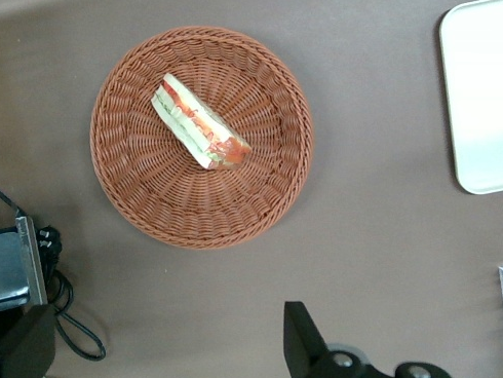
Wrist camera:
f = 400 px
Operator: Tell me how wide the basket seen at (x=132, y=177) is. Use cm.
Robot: 29.4 centimeters
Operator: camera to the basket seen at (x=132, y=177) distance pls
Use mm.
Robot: 572 millimeters
